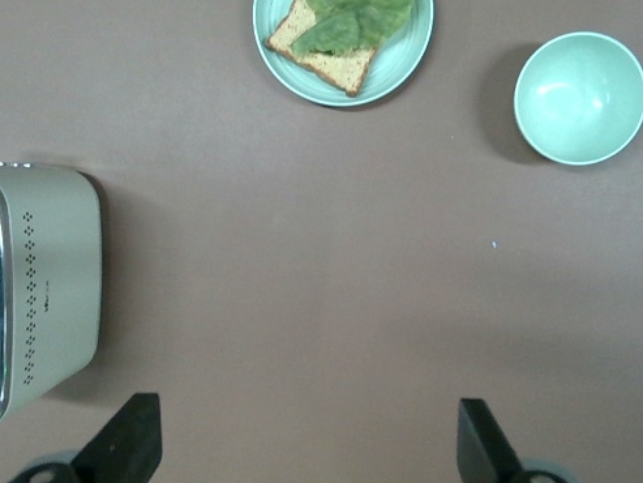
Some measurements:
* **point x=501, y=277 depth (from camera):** 59 cm
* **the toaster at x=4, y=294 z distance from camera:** 46 cm
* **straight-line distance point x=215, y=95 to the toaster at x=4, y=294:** 30 cm
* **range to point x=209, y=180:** 61 cm
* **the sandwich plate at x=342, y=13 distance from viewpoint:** 54 cm
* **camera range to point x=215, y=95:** 59 cm
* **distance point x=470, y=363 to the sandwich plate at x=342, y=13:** 43 cm
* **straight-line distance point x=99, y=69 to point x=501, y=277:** 53 cm
